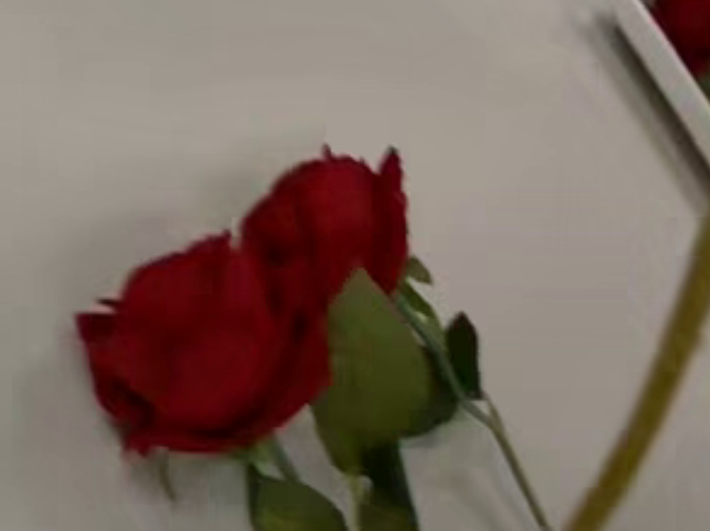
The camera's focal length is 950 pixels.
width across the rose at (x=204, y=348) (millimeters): 74
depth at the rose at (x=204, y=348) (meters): 0.314
